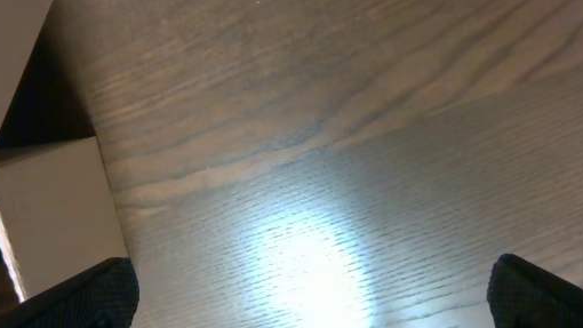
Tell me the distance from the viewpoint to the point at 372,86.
That's 11 in.

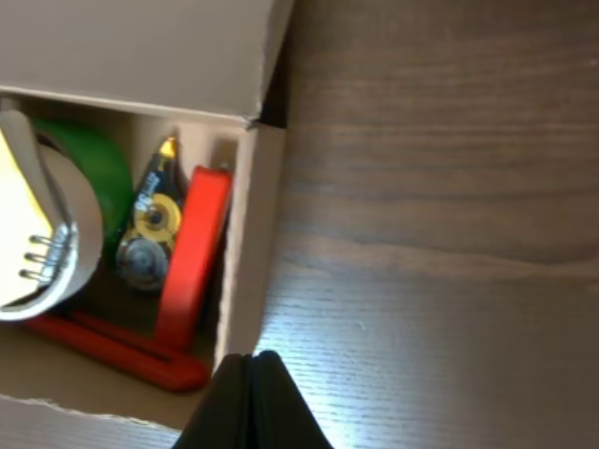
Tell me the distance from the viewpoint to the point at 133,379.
That's 10 in.

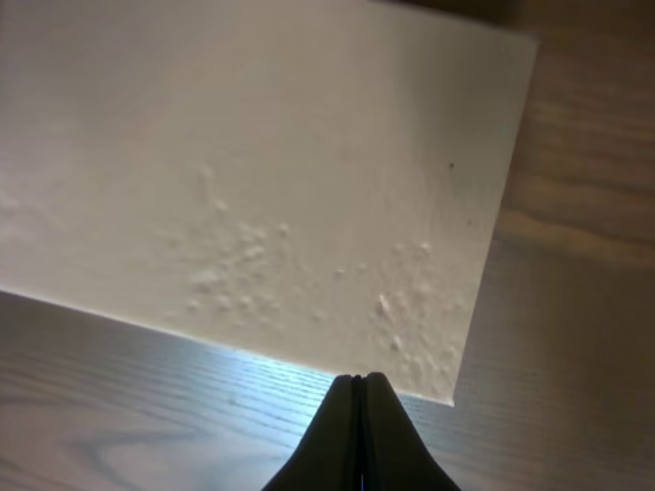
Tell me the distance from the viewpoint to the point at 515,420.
That's 12 in.

